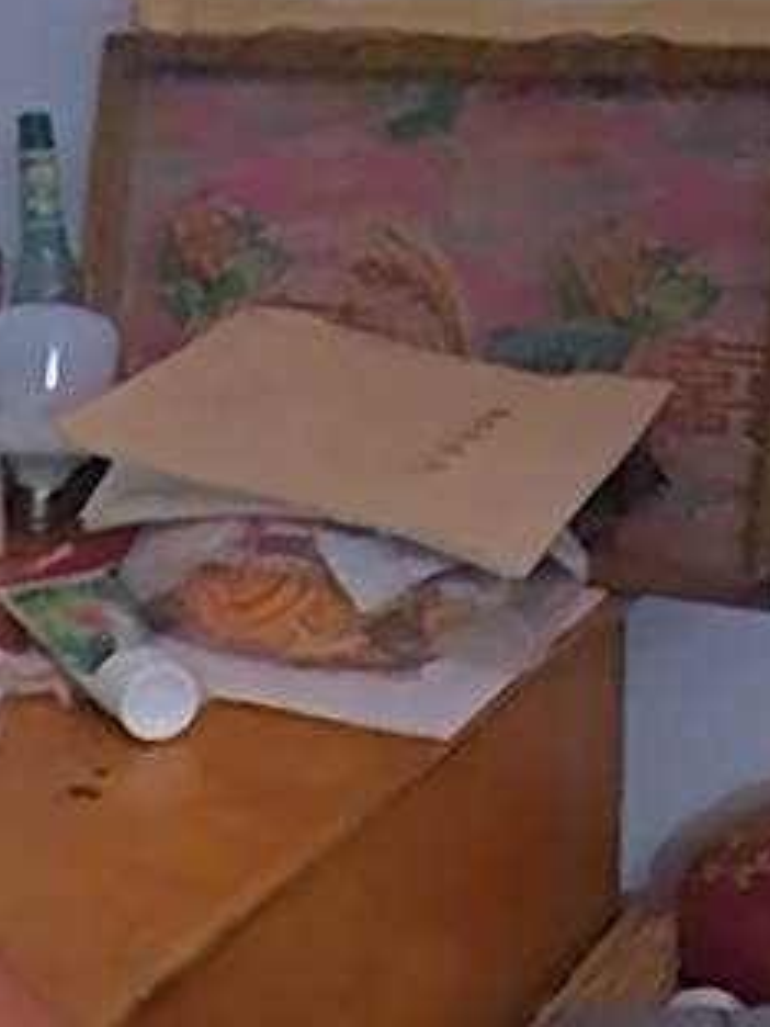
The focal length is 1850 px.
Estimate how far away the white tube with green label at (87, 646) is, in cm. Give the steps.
Edges: (28, 581), (172, 740)
Real size ≈ 10.0 cm
Size in the image = √((172 − 28)² + (740 − 581)²) = 215 px
Depth = focal length × real size ÷ size in the image = 1850 × 10.0 ÷ 215 = 86.0 cm
